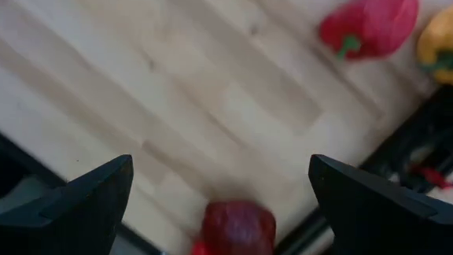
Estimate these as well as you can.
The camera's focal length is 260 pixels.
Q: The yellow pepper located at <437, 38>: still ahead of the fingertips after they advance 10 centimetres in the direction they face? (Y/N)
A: Y
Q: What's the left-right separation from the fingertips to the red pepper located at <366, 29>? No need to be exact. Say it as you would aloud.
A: right fourteen centimetres
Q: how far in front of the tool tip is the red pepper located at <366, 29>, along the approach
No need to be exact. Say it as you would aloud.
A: fifteen centimetres
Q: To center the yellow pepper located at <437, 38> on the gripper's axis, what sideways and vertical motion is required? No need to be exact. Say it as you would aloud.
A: right twenty-two centimetres, then up five centimetres
